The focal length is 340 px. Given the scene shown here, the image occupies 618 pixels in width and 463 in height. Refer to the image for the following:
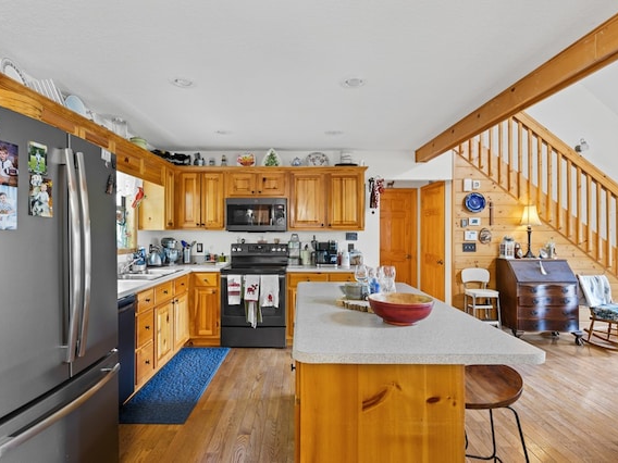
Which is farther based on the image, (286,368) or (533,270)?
(533,270)

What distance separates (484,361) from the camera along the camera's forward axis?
117 cm

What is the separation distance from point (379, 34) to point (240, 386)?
2803 mm

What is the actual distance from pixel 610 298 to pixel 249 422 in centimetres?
461

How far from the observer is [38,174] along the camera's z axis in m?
1.26

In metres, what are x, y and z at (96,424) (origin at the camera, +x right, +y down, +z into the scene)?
(-1.01, 0.91, 1.56)

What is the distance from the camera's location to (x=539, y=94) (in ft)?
7.93

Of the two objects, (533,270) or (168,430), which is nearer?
(168,430)

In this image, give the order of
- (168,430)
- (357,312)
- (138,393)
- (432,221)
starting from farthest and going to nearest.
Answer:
(432,221) → (138,393) → (168,430) → (357,312)

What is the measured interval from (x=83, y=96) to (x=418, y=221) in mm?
5182

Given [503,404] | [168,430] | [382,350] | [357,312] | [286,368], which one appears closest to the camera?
[382,350]

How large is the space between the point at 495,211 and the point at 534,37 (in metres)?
3.10

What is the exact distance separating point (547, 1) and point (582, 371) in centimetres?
328

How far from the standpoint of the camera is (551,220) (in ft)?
15.4

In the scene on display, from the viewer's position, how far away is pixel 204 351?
3.70 metres

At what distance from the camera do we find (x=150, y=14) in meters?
1.72

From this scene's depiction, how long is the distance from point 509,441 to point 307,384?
5.86ft

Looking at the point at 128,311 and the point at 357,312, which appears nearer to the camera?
the point at 357,312

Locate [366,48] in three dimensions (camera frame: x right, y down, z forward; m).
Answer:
(0.35, -1.12, 2.07)

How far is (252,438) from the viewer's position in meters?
2.13

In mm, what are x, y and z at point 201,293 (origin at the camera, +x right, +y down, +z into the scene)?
(-1254, 730, 3884)

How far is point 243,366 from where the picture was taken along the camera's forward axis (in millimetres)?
3289

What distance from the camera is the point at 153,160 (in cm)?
362
